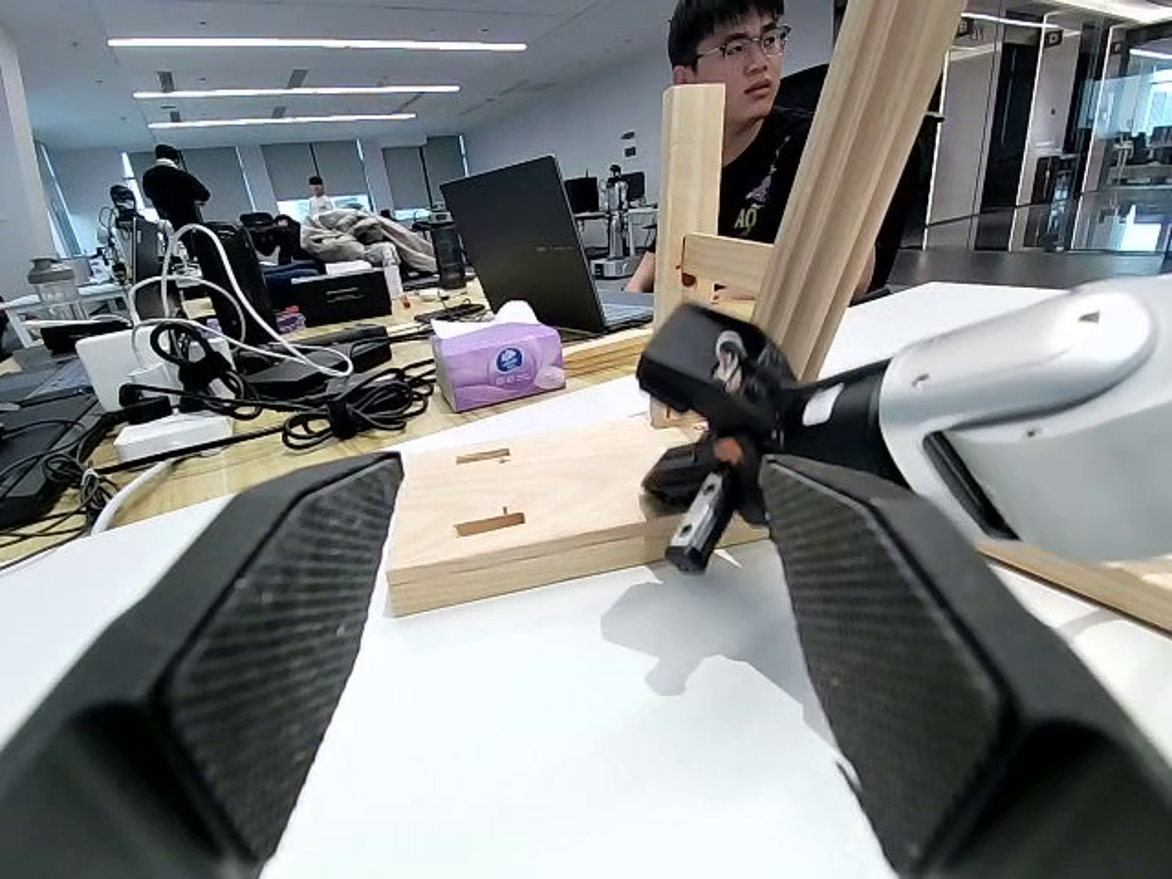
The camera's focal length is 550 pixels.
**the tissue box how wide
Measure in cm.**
8.3 cm.

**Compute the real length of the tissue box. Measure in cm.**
12.9 cm.

